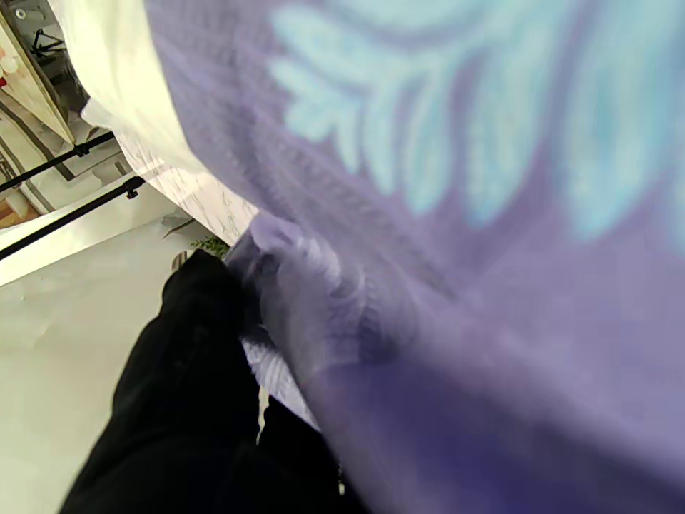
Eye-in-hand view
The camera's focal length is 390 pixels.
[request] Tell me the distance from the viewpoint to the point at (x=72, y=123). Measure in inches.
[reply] 48.6
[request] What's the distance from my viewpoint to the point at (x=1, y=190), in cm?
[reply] 105.8
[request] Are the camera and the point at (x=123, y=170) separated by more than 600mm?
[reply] Yes
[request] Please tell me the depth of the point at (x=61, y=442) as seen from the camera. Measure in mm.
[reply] 382
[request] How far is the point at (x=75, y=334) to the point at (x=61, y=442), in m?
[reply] 0.179
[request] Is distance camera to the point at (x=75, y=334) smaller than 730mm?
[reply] Yes
